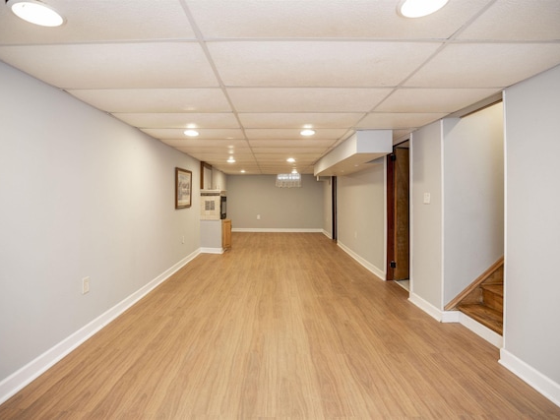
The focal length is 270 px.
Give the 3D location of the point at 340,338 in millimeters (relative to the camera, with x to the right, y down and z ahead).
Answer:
(538, 1166, 2485)

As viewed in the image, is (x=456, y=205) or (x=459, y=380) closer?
(x=459, y=380)

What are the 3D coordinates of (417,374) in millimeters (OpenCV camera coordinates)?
(991, 1187, 2000)

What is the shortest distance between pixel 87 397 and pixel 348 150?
11.8 ft

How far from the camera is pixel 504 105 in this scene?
2.16 meters

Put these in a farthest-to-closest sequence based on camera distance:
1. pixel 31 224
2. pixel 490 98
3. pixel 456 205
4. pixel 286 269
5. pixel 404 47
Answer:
pixel 286 269
pixel 456 205
pixel 490 98
pixel 31 224
pixel 404 47

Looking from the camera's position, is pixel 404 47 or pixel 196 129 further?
pixel 196 129

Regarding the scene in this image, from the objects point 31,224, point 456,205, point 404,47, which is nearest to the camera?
point 404,47

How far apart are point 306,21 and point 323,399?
213 centimetres

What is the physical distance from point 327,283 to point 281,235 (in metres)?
5.19

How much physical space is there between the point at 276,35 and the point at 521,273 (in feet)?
7.56

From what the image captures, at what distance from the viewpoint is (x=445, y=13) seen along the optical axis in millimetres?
1259

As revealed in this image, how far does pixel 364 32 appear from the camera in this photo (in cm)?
139

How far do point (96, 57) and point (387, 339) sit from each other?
3062 millimetres

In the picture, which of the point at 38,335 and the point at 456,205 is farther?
the point at 456,205

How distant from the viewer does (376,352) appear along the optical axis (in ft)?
7.45

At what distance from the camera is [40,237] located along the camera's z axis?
193 centimetres

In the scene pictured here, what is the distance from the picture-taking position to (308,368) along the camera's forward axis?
2.04m

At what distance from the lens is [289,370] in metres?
2.01

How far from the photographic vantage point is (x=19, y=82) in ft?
5.79

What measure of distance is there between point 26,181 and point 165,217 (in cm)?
246

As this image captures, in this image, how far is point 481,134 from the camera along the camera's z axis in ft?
9.40

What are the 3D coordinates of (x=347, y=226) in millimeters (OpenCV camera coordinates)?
(1591, 396, 6494)
